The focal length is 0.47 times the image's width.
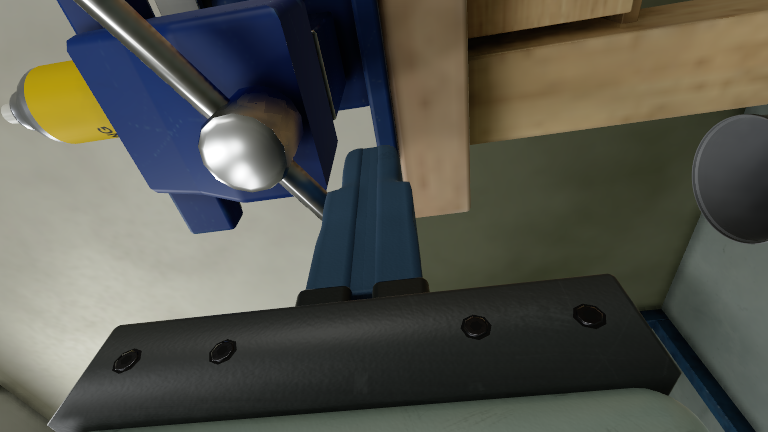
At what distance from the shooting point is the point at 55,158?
1.06 meters

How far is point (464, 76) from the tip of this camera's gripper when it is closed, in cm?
11.9

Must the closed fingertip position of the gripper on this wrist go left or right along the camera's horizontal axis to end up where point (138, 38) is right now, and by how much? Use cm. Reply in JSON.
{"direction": "left", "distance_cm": 6.7}

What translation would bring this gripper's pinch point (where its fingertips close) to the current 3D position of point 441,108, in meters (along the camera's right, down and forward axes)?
(0.041, -0.054, 0.090)

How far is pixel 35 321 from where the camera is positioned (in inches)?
58.05

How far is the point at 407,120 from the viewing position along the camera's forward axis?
0.813ft

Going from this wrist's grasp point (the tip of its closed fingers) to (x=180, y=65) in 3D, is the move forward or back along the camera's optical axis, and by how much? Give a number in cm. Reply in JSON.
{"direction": "back", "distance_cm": 4.0}

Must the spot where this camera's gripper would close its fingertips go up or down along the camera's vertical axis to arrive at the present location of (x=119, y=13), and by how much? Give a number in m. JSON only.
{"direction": "up", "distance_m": 0.041}

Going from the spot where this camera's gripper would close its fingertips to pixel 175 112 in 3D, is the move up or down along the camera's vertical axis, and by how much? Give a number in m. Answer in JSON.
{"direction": "up", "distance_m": 0.026}

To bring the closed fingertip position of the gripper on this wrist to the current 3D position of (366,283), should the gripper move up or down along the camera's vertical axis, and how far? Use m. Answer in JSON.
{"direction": "down", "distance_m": 0.031}

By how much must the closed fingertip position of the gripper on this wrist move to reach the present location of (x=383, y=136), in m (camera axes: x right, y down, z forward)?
(0.003, -0.037, 0.096)

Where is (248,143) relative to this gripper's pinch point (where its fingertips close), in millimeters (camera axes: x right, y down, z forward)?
(-40, -7, -35)

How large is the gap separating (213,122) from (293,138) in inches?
1.00

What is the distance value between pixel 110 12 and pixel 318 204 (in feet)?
0.27

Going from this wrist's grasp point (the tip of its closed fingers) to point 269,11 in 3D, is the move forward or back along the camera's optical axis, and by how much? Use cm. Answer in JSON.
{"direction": "back", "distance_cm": 2.8}

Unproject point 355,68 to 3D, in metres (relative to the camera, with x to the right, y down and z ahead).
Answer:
(-0.018, -0.095, 0.241)

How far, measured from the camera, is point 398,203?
109mm

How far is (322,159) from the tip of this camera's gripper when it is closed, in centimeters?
2.6

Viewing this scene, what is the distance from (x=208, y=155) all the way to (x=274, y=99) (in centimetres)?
2.9

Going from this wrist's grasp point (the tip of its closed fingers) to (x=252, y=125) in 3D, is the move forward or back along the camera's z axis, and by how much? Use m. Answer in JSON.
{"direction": "back", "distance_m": 0.039}
